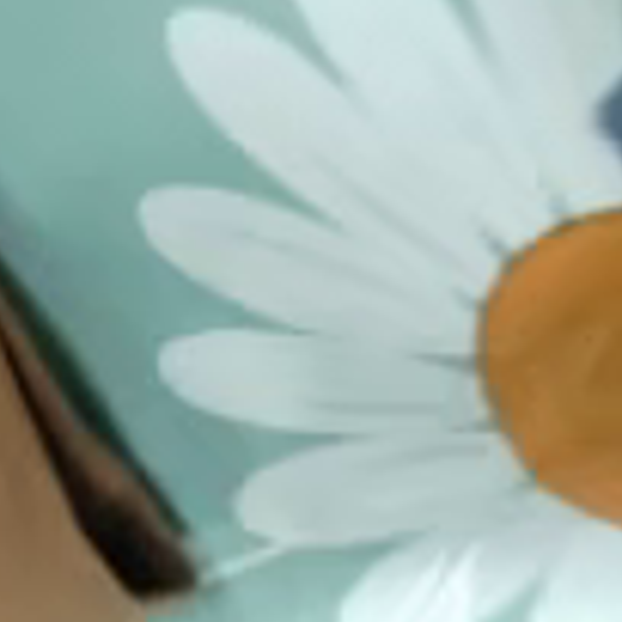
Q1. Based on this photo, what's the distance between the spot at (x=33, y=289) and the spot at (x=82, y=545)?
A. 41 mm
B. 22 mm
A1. A

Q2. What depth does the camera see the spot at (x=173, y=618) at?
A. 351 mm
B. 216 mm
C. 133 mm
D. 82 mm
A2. B

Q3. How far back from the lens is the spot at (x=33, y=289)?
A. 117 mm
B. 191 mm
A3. B

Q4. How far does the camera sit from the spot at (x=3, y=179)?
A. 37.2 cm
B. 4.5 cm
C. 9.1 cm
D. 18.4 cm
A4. D

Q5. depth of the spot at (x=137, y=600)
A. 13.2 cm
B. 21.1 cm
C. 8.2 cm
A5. B

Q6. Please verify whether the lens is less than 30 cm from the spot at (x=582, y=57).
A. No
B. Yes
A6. B

